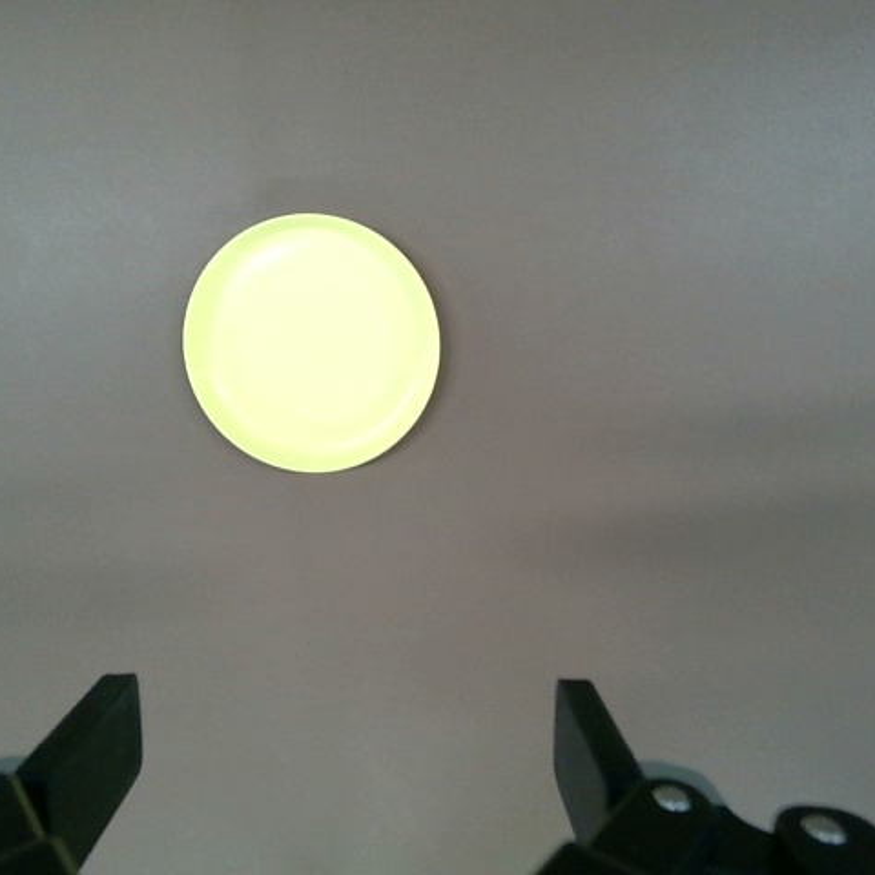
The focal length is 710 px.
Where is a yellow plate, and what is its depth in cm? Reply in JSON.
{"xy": [310, 329], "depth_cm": 51.6}
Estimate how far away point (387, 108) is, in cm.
49.0
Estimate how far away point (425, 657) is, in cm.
57.3
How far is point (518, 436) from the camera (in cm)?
53.4
